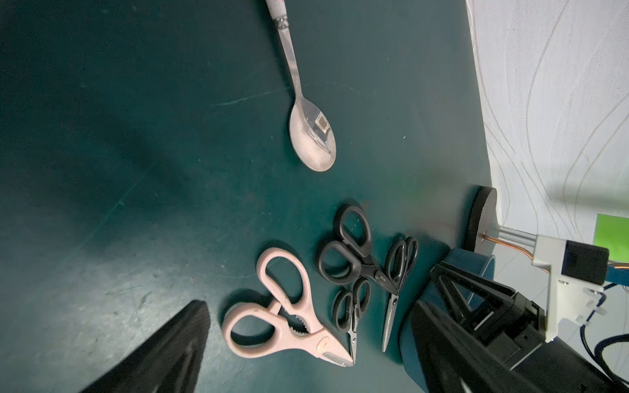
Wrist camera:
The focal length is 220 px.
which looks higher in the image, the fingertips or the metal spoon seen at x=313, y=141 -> the metal spoon seen at x=313, y=141
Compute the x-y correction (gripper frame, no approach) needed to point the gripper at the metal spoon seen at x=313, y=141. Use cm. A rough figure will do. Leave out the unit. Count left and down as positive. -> +0, -5
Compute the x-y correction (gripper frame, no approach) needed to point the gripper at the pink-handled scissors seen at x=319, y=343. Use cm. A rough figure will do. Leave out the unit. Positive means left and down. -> -1, +13
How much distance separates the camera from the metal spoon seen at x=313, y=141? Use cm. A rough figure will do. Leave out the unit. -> 16
